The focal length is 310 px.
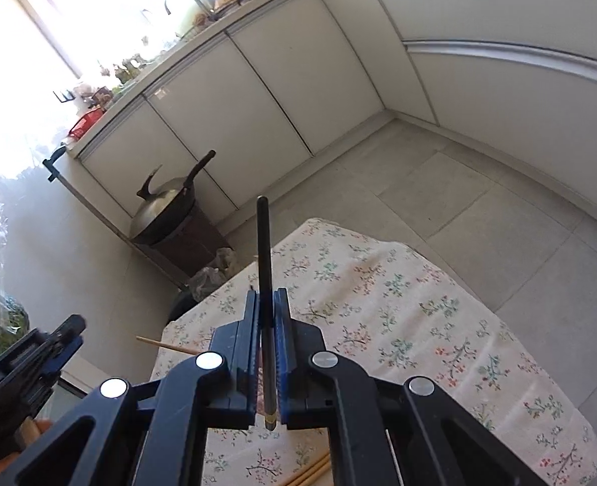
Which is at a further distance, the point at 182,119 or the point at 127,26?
the point at 127,26

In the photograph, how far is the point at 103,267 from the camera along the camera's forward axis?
88.9 centimetres

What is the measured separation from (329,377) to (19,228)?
91.8 cm

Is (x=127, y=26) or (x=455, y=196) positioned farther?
(x=127, y=26)

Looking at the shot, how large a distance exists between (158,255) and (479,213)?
1088 mm

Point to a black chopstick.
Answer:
(263, 255)

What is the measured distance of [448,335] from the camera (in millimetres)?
339

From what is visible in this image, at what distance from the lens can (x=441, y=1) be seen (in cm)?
48.8

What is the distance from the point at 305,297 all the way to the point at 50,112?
1351 millimetres

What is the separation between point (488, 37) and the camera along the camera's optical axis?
0.456 meters

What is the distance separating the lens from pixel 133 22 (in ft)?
4.004

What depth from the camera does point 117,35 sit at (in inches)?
48.52

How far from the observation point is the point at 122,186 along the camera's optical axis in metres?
1.138

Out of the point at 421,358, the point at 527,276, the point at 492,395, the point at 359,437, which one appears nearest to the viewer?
the point at 359,437

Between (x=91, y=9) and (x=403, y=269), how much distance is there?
6.730 feet

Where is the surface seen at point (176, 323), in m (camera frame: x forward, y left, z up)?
(0.667, 0.282, -0.193)

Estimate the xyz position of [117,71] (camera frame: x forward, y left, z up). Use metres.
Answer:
(1.316, 0.994, 0.957)

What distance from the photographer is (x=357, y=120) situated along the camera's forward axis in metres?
1.271
